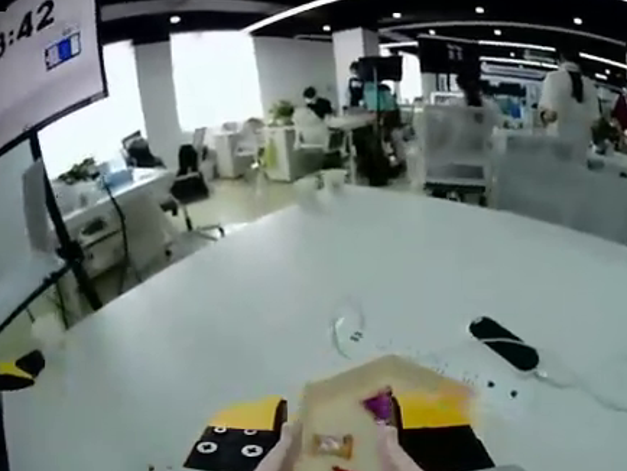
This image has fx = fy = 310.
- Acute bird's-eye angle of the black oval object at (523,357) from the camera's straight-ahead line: 19°
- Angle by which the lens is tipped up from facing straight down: 65°
